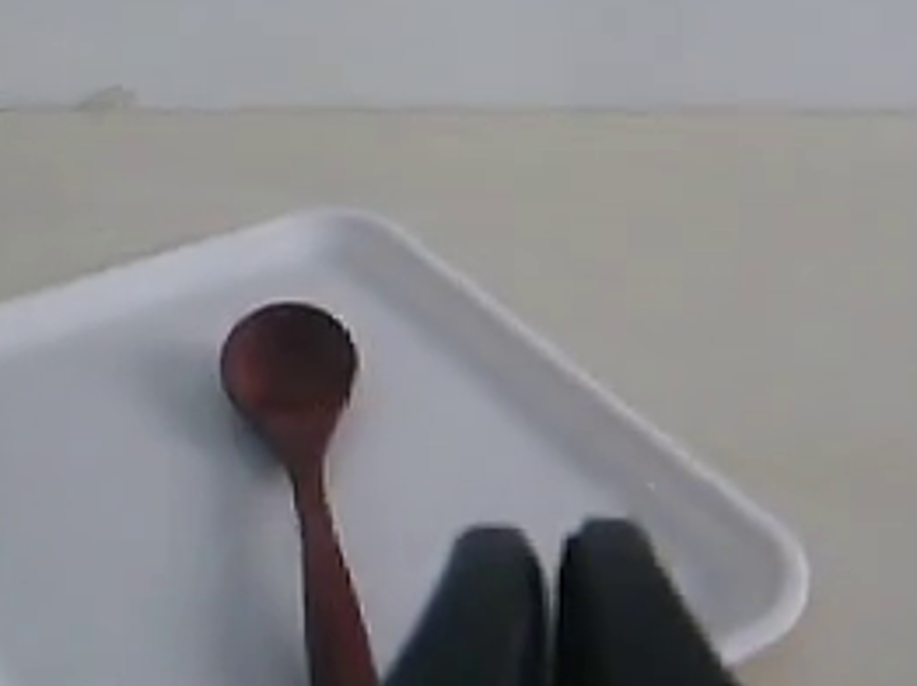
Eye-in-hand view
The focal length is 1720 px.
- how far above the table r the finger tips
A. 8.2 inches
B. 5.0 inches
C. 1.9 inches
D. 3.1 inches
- A. 8.2 inches
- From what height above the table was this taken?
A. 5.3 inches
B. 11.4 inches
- B. 11.4 inches
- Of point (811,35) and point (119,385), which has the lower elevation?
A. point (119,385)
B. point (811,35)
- A. point (119,385)
